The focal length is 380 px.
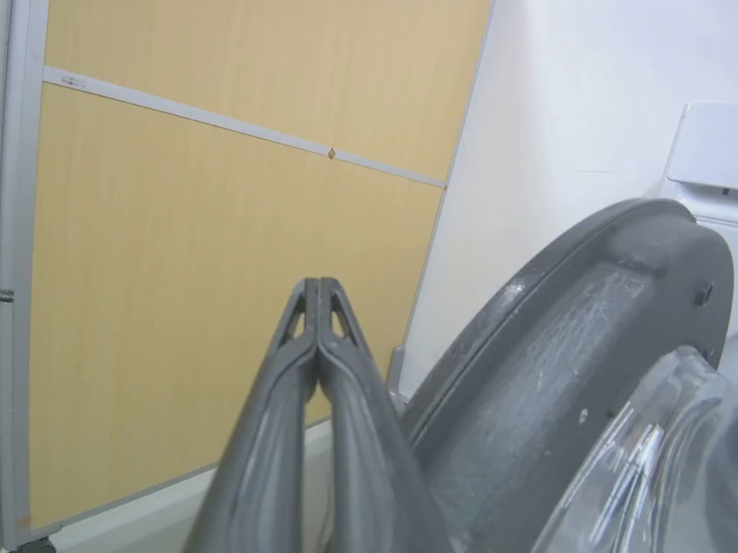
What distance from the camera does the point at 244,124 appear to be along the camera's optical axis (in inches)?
23.39

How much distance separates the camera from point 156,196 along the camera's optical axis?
0.525m

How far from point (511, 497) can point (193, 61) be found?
61.2 cm

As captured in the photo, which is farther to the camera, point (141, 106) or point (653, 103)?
point (653, 103)

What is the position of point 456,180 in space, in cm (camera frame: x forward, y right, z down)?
(114.4, 25.5, -28.5)

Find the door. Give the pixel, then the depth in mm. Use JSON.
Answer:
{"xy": [566, 361], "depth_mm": 164}

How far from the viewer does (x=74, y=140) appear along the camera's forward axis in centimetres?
42.2

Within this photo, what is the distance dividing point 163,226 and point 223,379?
344mm

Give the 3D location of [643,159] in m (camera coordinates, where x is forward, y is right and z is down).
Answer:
(0.887, 0.613, -0.264)

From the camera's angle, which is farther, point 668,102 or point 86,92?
point 668,102

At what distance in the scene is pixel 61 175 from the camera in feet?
1.391

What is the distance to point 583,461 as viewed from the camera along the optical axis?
0.633 feet

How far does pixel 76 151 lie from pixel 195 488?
2.242ft

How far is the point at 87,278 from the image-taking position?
48.5 cm

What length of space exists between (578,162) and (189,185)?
899 mm

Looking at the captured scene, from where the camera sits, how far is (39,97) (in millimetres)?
379

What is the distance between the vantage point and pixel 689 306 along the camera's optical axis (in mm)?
228

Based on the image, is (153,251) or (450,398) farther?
(153,251)
